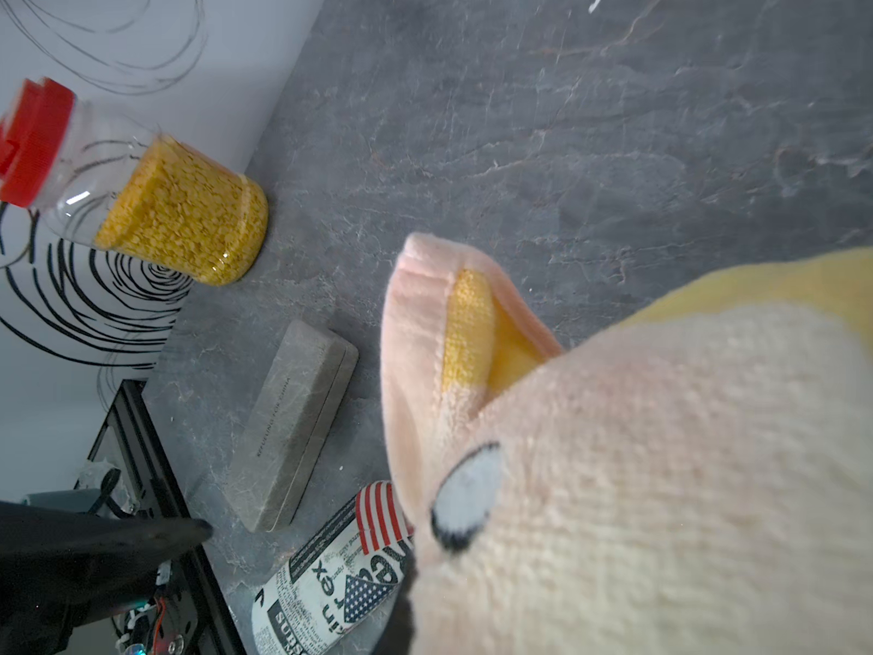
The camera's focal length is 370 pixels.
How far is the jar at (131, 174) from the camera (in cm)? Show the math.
Actual span ≈ 12.8 cm
Opposite edges: (97, 248), (154, 126)
Span in the image = √((154 - 97)² + (248 - 126)²) = 135 px
Depth = focal length × actual span / span in the image = 370 × 12.8 / 135 = 35.1 cm
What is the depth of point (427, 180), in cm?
32.9
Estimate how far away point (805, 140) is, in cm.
19.0
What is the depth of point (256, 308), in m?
0.430
